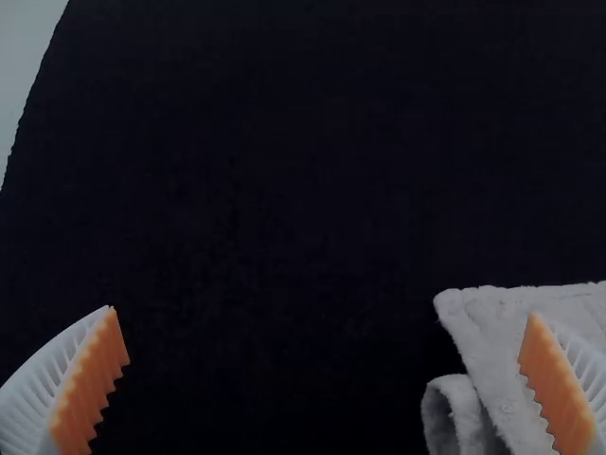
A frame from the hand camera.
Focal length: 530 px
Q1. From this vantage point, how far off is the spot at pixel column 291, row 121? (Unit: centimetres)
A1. 30.6cm

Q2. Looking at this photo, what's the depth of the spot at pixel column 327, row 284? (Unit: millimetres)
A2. 238mm

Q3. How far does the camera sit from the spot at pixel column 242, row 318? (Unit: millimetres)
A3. 226mm

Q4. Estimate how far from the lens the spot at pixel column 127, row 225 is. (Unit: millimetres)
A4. 254mm

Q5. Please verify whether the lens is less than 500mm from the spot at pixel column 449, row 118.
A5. yes

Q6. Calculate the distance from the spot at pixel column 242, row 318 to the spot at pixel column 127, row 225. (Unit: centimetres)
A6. 8.3cm

